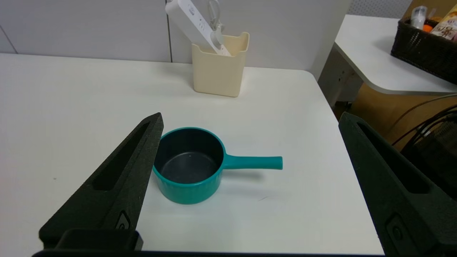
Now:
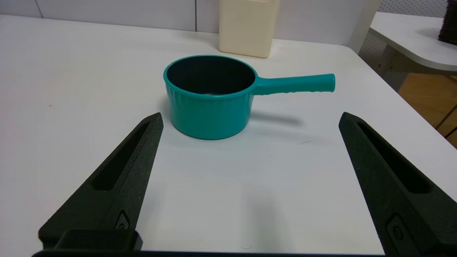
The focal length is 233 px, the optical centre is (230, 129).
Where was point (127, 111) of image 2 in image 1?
hidden
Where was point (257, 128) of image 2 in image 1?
[227, 188]
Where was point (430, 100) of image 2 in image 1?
hidden
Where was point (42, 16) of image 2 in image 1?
[16, 51]
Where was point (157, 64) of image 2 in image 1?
[139, 114]
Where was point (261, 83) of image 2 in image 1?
[228, 163]
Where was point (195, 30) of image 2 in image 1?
[171, 61]
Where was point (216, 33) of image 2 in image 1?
[191, 64]
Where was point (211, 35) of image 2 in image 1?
[186, 66]
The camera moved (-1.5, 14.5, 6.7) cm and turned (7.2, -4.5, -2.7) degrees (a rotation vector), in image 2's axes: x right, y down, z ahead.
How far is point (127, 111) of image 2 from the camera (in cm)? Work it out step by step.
Same point in image 1: hidden, so can't triangulate
Depth ~ 30.9 cm
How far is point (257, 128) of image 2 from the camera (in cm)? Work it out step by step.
Same point in image 1: (227, 188)
Lens distortion: small
With the camera's turn undone = (227, 188) rotated by (-7.2, 4.5, 2.7) degrees = (242, 221)
Shift in y = 221 - 128 = 93 px
Pixels from centre = 221 - 129 = 92 px
Depth = (focal length * move down - pixels from centre * move ahead) / shift = (233 * 14.5 - 92 * 6.7) / 93 = (3378.5 - 616.4) / 93 = 2762.1 / 93 = 29.7 cm
